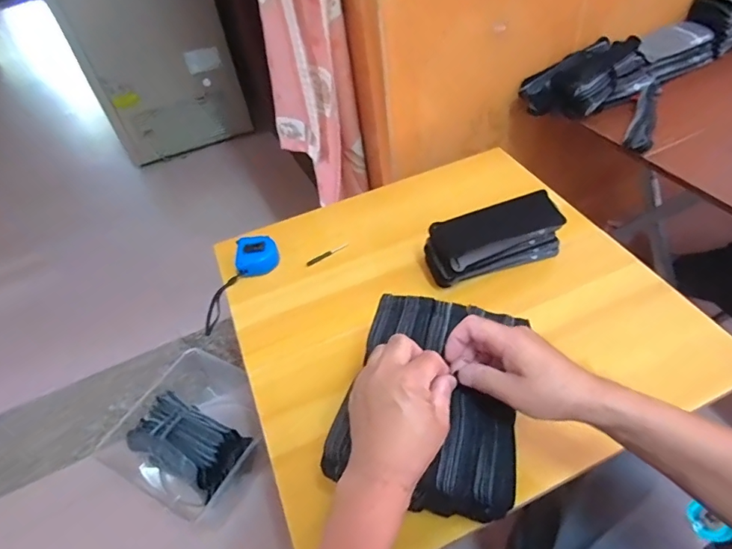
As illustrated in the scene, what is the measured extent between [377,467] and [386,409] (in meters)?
0.045

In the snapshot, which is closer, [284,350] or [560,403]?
[560,403]

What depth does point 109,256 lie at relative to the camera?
7.698 ft

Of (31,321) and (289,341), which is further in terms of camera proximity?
(31,321)

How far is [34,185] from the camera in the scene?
7.342ft

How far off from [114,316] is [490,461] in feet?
7.655

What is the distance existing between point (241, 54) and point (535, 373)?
6.145 ft

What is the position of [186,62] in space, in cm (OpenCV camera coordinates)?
(-69.9, -82.7, 183.0)

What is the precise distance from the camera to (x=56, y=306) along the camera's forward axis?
2196mm

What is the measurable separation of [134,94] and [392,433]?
1893 mm

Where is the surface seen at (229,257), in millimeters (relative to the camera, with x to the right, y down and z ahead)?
(-230, -28, 788)

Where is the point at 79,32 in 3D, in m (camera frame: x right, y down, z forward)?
(-0.978, -0.828, 1.619)

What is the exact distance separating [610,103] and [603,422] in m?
0.780

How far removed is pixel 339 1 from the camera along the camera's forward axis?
2.700 feet

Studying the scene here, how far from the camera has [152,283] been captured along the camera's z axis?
2449 millimetres

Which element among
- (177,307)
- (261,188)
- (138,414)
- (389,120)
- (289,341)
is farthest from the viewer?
(177,307)

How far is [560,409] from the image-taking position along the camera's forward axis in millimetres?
379

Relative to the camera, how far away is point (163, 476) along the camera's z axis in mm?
1068

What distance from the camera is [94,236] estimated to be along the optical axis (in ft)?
7.624

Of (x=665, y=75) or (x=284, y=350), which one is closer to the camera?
(x=284, y=350)

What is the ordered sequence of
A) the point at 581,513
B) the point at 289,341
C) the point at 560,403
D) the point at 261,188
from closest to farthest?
the point at 560,403
the point at 581,513
the point at 289,341
the point at 261,188

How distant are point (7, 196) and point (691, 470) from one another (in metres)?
2.627

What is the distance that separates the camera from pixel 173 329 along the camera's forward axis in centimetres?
247.3
